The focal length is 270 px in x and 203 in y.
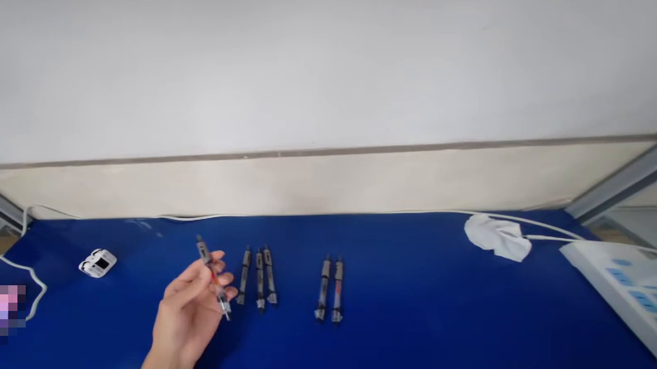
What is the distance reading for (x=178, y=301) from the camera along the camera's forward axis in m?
0.26

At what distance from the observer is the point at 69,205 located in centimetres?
43.7

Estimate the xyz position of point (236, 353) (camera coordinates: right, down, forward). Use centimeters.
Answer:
(-11.8, 29.9, 31.5)

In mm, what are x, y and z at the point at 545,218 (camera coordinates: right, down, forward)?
(401, 94, 676)

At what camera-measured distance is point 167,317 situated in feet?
0.82

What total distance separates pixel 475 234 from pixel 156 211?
0.61 metres

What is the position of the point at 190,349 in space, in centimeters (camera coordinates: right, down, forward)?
(-15.4, 25.4, 25.8)

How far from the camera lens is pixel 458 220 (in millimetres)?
598

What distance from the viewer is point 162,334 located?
0.797 ft

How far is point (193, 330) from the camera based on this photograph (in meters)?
0.27

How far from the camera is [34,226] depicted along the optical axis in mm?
435

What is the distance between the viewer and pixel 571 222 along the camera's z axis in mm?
681

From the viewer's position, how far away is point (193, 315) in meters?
0.29
